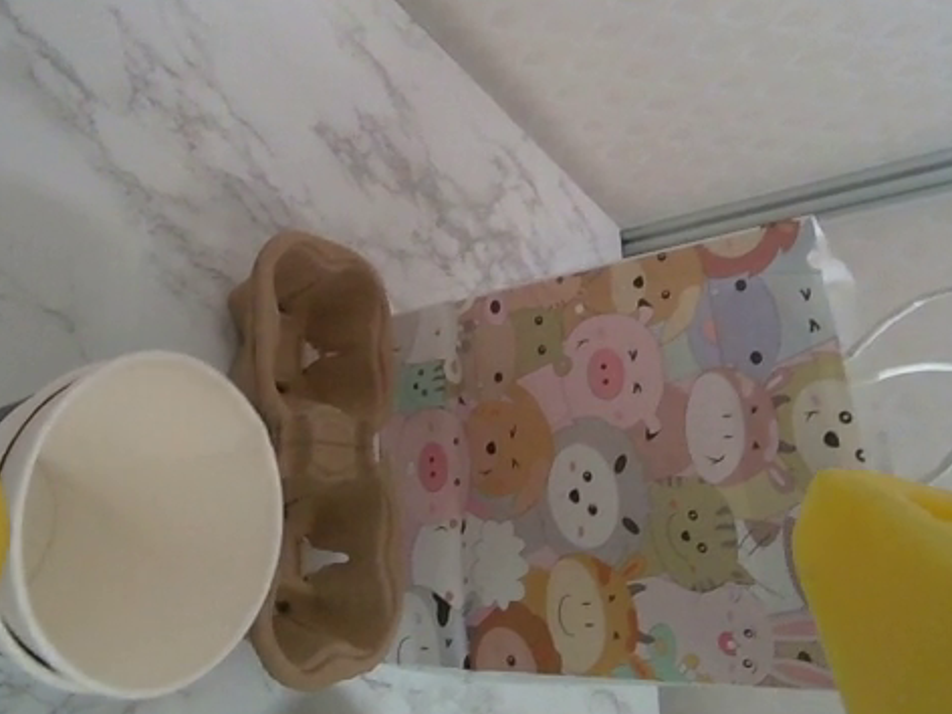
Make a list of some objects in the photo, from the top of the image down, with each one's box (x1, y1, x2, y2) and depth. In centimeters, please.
1. cartoon animal gift bag: [381, 220, 867, 688]; 40.0 cm
2. brown cardboard cup carrier: [230, 232, 405, 690]; 44.7 cm

